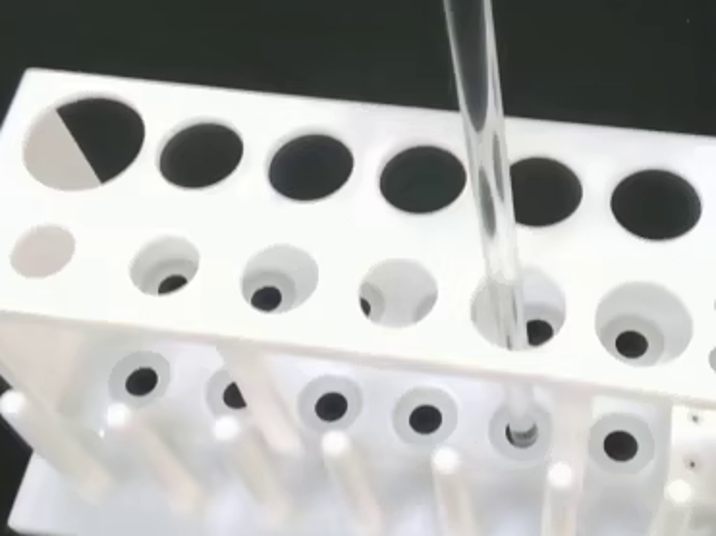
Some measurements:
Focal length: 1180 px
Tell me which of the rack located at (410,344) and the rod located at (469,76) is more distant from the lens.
Farther: the rack
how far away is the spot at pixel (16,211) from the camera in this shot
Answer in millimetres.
That's 298 mm.
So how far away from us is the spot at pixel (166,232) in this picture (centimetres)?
28.9 cm from the camera.
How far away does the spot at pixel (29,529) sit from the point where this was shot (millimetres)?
Depth: 347 mm.
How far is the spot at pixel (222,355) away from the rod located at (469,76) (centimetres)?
It comes to 11.0 cm.
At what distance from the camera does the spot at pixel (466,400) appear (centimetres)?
It's about 34.6 cm away.
